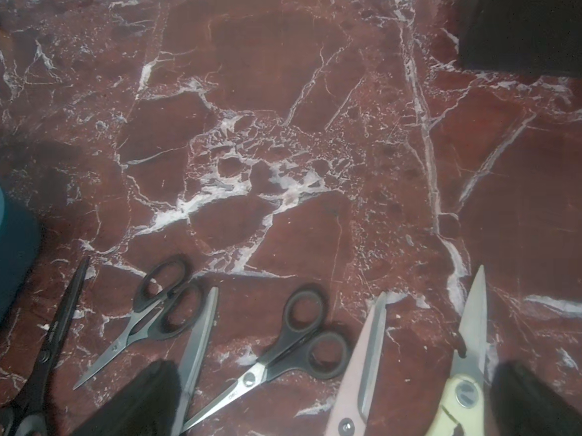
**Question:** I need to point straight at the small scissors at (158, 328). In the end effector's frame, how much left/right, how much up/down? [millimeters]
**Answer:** left by 141 millimeters and down by 126 millimeters

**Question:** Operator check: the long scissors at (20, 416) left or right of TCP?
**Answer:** left

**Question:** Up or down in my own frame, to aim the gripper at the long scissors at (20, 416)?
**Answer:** down

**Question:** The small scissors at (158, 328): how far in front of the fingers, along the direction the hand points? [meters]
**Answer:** 0.128 meters

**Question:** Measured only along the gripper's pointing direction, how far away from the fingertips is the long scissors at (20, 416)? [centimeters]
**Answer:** 9.1 centimeters

